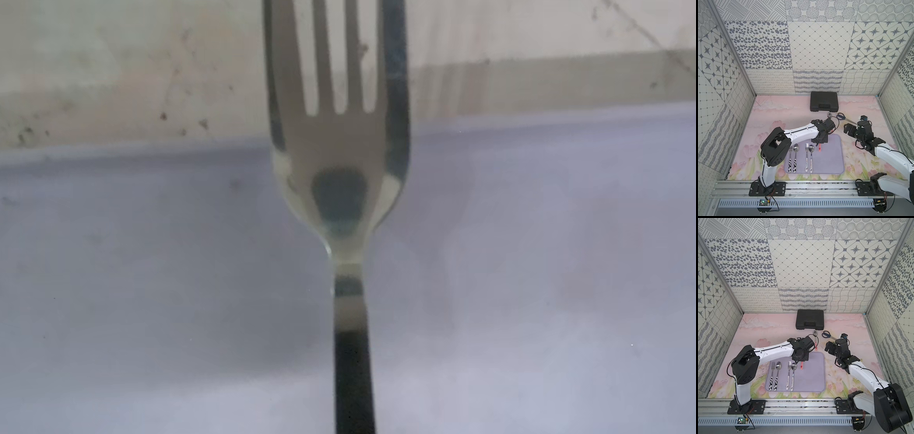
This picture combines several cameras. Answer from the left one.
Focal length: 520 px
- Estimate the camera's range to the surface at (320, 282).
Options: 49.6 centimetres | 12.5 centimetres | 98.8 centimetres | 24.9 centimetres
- 12.5 centimetres
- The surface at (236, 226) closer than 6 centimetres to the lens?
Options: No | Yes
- No
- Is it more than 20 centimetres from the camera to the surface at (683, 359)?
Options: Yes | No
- No
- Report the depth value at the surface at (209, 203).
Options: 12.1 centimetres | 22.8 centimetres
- 12.1 centimetres
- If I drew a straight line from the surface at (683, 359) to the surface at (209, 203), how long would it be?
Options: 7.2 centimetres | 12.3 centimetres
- 12.3 centimetres
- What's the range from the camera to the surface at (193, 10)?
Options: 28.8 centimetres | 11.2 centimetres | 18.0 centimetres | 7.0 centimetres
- 11.2 centimetres
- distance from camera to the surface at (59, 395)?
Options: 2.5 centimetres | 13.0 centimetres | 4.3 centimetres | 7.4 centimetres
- 13.0 centimetres
